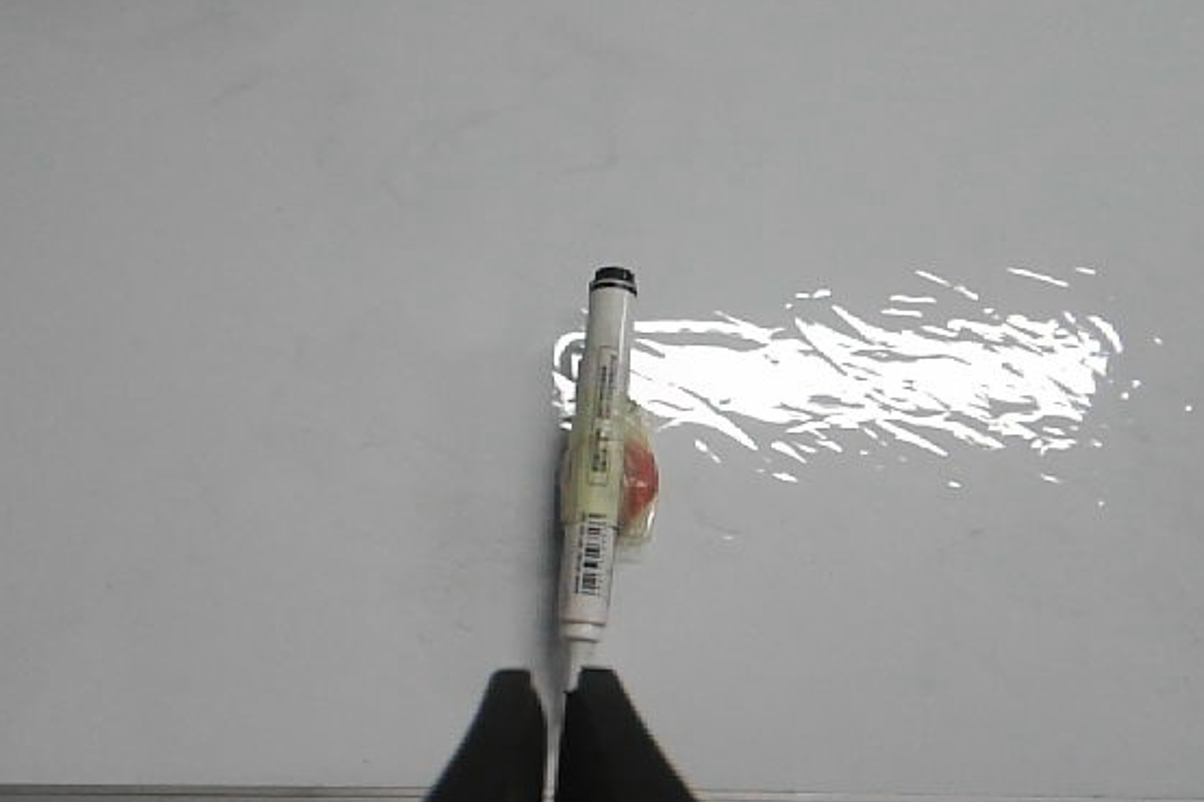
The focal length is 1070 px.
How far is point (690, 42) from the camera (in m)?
0.407
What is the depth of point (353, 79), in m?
0.389
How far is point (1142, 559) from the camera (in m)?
0.336
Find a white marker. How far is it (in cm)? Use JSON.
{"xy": [590, 507], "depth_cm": 30.3}
